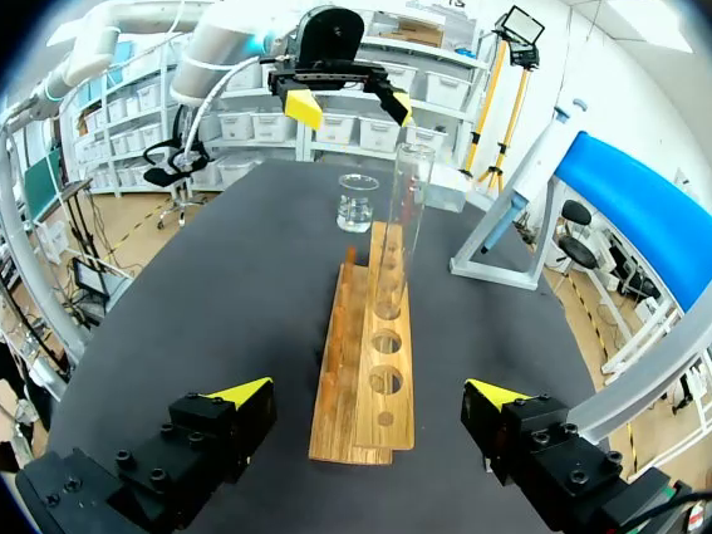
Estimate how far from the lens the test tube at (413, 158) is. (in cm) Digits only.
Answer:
11.9
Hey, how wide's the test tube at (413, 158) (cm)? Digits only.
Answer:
1.8
